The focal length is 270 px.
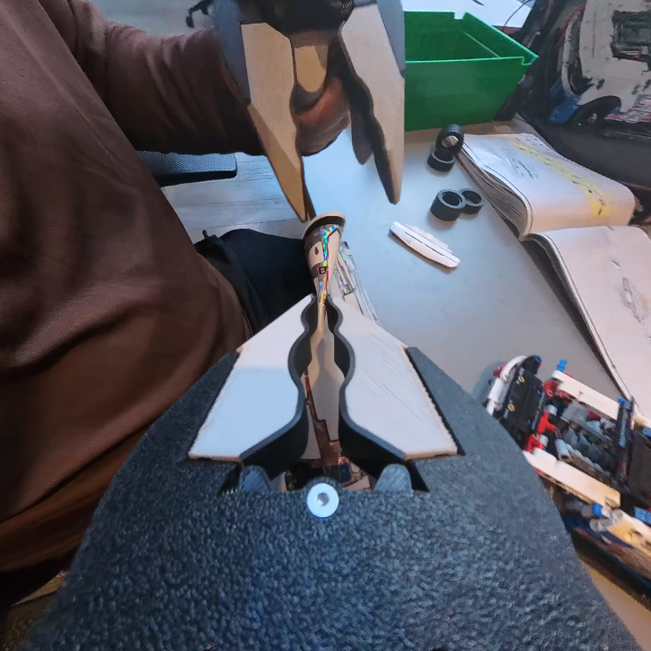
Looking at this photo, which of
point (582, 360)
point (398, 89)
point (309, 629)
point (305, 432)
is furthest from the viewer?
point (582, 360)

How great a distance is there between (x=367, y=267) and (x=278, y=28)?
0.224 metres

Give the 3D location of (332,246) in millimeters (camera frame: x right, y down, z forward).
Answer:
(4, -42, 144)

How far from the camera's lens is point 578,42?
0.463 metres

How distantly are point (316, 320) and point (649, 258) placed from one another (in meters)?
0.533

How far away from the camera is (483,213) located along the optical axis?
16.26 inches

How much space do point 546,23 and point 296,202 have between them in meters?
0.739

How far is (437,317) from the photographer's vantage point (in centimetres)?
31.4

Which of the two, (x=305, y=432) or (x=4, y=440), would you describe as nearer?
(x=305, y=432)

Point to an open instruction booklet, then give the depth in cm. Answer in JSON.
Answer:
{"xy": [563, 218], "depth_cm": 38.5}

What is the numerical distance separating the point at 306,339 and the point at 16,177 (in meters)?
0.203

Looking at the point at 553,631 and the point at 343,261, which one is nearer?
the point at 553,631

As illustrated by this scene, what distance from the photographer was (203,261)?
0.318 meters

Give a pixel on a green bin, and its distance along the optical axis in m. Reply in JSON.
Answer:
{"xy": [458, 66], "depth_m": 0.428}

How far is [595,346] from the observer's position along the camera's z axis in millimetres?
317

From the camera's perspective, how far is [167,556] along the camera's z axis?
44mm

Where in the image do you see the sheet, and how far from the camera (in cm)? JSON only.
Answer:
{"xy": [322, 246], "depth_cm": 14.4}

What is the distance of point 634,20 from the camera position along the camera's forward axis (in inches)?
15.67

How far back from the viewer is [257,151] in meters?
0.309

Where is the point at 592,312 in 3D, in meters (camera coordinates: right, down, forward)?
(0.317, -0.015, 0.324)
